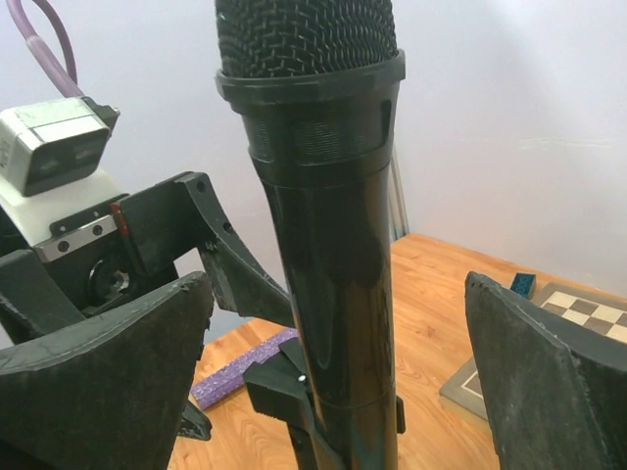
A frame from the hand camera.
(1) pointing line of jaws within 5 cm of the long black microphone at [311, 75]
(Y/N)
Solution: N
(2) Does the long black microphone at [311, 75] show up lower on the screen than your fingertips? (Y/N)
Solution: N
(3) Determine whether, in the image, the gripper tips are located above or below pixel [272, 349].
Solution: above
